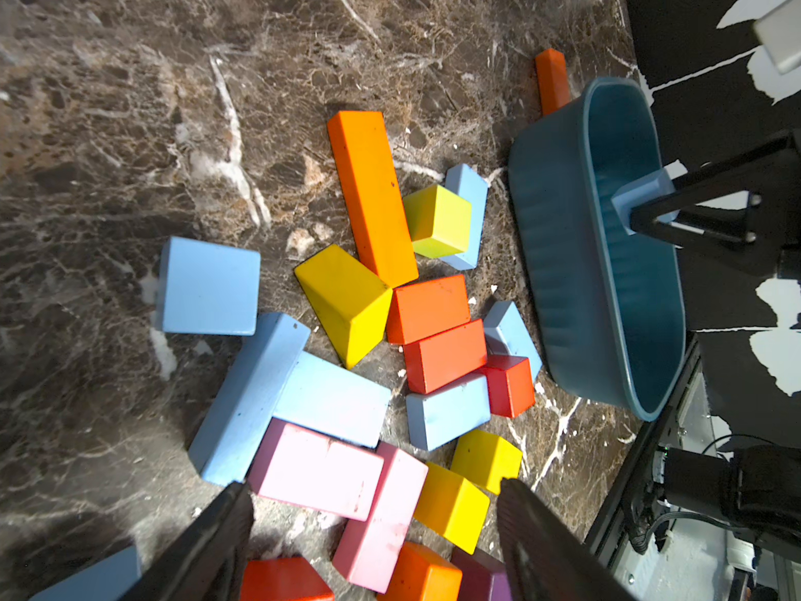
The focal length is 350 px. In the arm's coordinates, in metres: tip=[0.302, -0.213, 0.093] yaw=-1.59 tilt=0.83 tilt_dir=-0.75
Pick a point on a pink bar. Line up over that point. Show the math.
Pink bar: at (366, 556)
Where the gripper would land: (282, 442)
Offset right in the picture ≈ 0.044 m
Offset up in the picture ≈ -0.057 m
Picture right, in the arm's axes = (cos(yaw), sin(yaw)) = (cos(-1.59), sin(-1.59)) = (-0.019, -1.000)
Picture up, in the arm's axes = (-sin(yaw), cos(yaw)) = (1.000, -0.019)
Move = offset right × picture right + offset up × picture up = 0.044 × (-0.019, -1.000) + (-0.057) × (1.000, -0.019) = (-0.058, -0.043) m
New position = tip + move = (0.302, -0.213) + (-0.058, -0.043) = (0.244, -0.256) m
Length of the move = √((-0.058)² + (-0.043)²) = 0.072 m
Lined up already (within 0.02 m)? 0.072 ≥ 0.02, so no
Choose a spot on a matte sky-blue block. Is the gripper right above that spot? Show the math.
Matte sky-blue block: at (209, 274)
Where the gripper would land: (282, 442)
Offset right in the picture ≈ -0.035 m
Offset up in the picture ≈ 0.061 m
Picture right, in the arm's axes = (cos(yaw), sin(yaw)) = (cos(-1.59), sin(-1.59)) = (-0.019, -1.000)
Picture up, in the arm's axes = (-sin(yaw), cos(yaw)) = (1.000, -0.019)
Move = offset right × picture right + offset up × picture up = -0.035 × (-0.019, -1.000) + 0.061 × (1.000, -0.019) = (0.062, 0.034) m
New position = tip + move = (0.302, -0.213) + (0.062, 0.034) = (0.364, -0.179) m
Length of the move = √(0.062² + 0.034²) = 0.071 m
Lined up (within 0.02 m)? 0.071 ≥ 0.02, so no
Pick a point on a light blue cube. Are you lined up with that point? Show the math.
Light blue cube: at (445, 413)
Where the gripper would land: (282, 442)
Offset right in the picture ≈ 0.100 m
Offset up in the picture ≈ 0.000 m
Picture right, in the arm's axes = (cos(yaw), sin(yaw)) = (cos(-1.59), sin(-1.59)) = (-0.019, -1.000)
Picture up, in the arm's axes = (-sin(yaw), cos(yaw)) = (1.000, -0.019)
Move = offset right × picture right + offset up × picture up = 0.100 × (-0.019, -1.000) + 0.000 × (1.000, -0.019) = (-0.002, -0.100) m
New position = tip + move = (0.302, -0.213) + (-0.002, -0.100) = (0.300, -0.313) m
Length of the move = √((-0.002)² + (-0.100)²) = 0.100 m
Lined up (within 0.02 m)? 0.100 ≥ 0.02, so no
